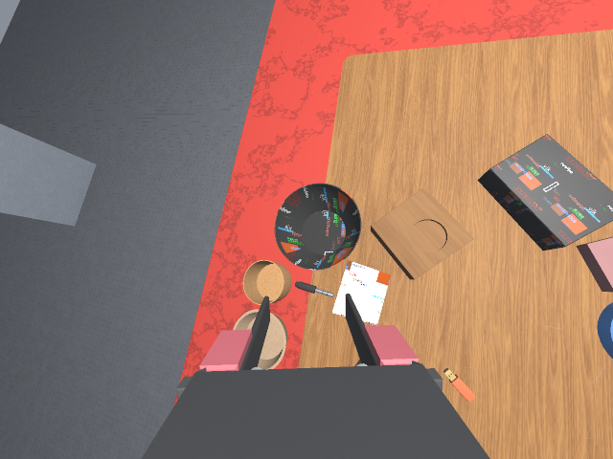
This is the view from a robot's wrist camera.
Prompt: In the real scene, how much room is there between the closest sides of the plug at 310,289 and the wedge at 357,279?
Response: 0.008 meters

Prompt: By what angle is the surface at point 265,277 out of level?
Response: 0 degrees

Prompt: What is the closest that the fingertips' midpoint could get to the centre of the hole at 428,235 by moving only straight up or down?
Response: 0.140 meters

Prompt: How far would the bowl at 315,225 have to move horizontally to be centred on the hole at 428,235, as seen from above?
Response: 0.150 meters

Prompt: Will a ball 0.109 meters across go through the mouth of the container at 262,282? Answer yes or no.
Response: no

